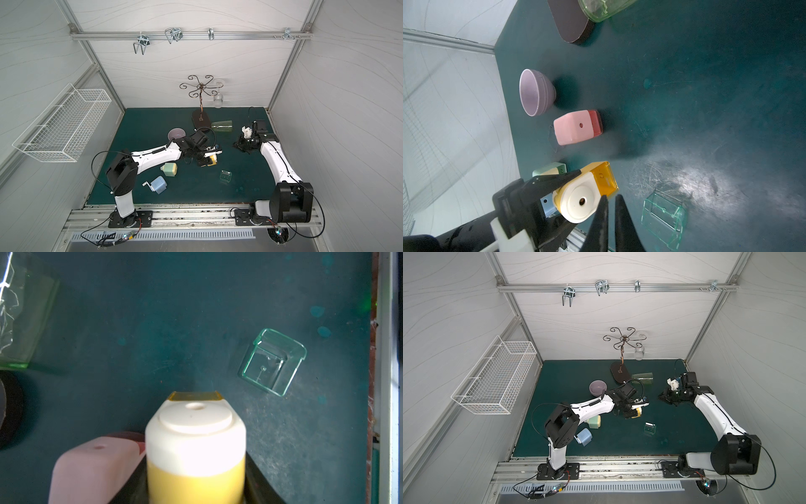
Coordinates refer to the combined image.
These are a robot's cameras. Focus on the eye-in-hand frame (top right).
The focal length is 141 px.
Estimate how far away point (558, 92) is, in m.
0.402
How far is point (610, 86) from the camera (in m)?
0.283
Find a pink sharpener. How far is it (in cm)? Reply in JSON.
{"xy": [576, 128], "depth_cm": 25.4}
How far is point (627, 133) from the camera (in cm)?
27.0
